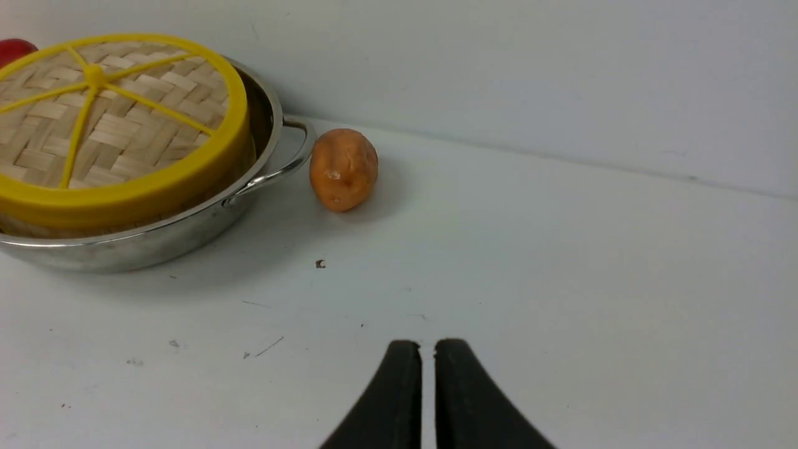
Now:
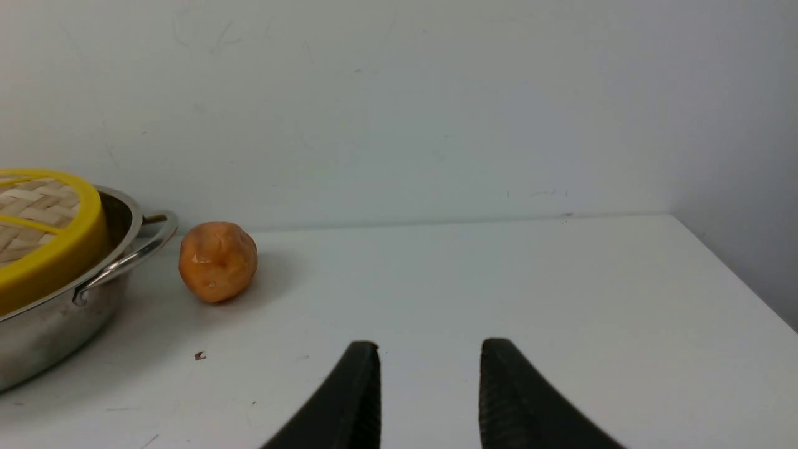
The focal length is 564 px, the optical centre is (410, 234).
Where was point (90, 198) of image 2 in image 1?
[236, 91]
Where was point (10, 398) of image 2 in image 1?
[164, 269]
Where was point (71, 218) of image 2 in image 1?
[222, 117]
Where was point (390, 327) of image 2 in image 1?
[489, 276]
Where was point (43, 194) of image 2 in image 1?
[197, 83]
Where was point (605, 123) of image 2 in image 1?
[768, 100]
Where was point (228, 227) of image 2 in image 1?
[357, 143]
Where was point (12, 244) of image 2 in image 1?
[173, 142]
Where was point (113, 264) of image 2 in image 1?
[259, 177]
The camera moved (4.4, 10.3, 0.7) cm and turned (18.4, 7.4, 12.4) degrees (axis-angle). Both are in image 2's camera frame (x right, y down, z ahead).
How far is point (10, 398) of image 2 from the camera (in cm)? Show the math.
In image 1: (164, 269)
Lens distortion: small
Corrected for the turn = (164, 269) rotated by (-18.4, -7.4, -12.4) degrees = (80, 543)
Parallax in y = 543 - 398 = 145 px
Pixels from centre = 543 - 234 = 309 px
Depth = (focal length * move down - pixels from centre * move ahead) / parallax = (564 * 10.3 - 309 * 0.7) / 145 = (5809.2 - 216.3) / 145 = 5592.9 / 145 = 38.6 cm
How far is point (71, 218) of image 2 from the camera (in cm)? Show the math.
In image 1: (222, 117)
Lens distortion: small
Corrected for the turn = (222, 117) rotated by (-18.4, -7.4, -12.4) degrees = (136, 351)
Parallax in y = 351 - 218 = 133 px
Pixels from centre = 351 - 234 = 117 px
Depth = (focal length * move down - pixels from centre * move ahead) / parallax = (564 * 10.3 - 117 * 0.7) / 133 = (5809.2 - 81.9) / 133 = 5727.3 / 133 = 43.1 cm
